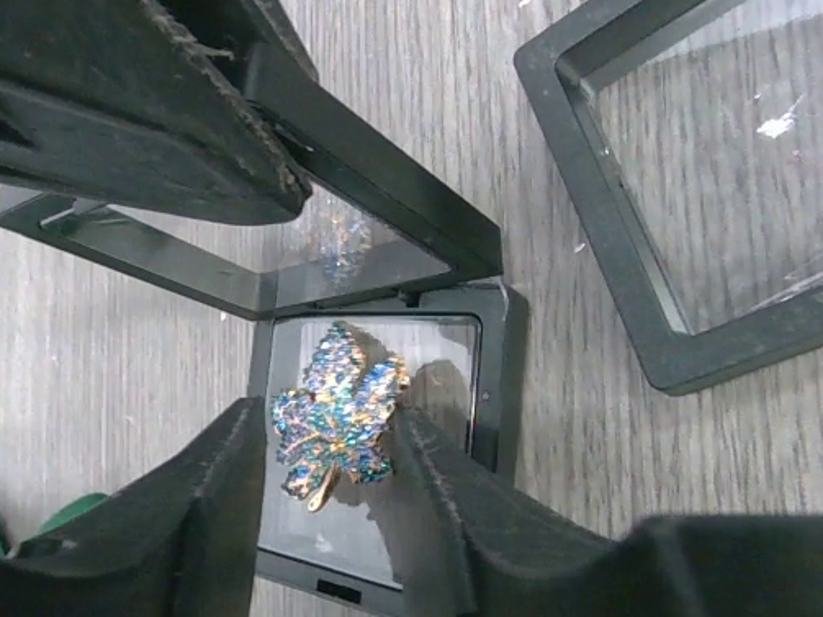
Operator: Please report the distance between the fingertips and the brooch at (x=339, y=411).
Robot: ~0.4 centimeters.
